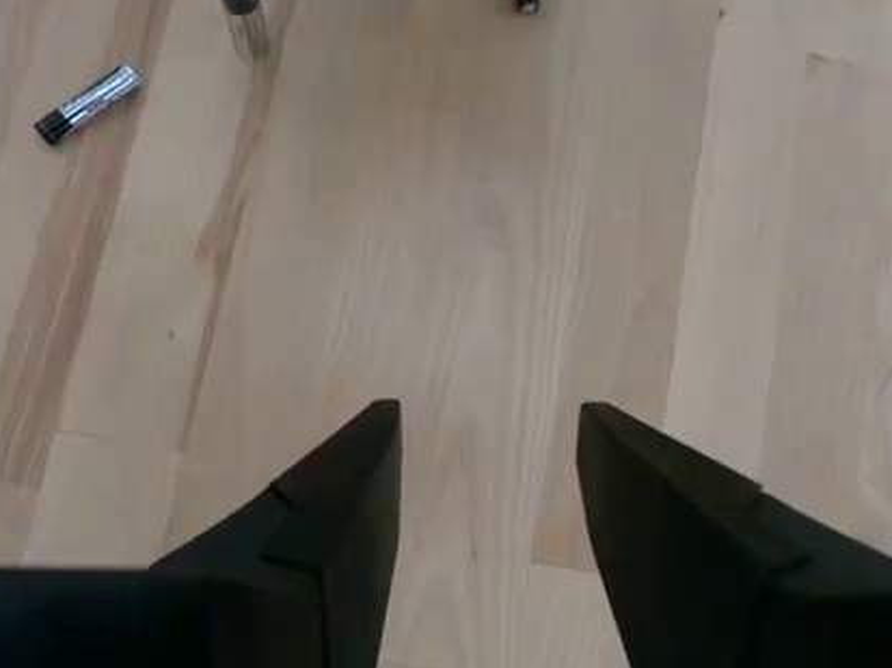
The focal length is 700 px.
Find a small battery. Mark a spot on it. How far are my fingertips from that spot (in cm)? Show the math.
Where the fingertips would meet: pixel (497, 425), depth: about 10.9 cm
Small battery: pixel (119, 83), depth: about 27.0 cm
Forward = object depth - fingertip depth = 27.0 - 10.9 = 16.1 cm
Right of the fingertips: about -13.1 cm
Down from the fingertips: about -10.5 cm
Straight-line distance = sqrt(forward^2 + right^2 + down^2) = sqrt(16.1^2 + (-13.1)^2 + (-10.5)^2) = 23.3 cm
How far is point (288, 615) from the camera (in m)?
0.047
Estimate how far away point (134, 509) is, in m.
0.257
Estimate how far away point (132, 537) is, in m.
0.255
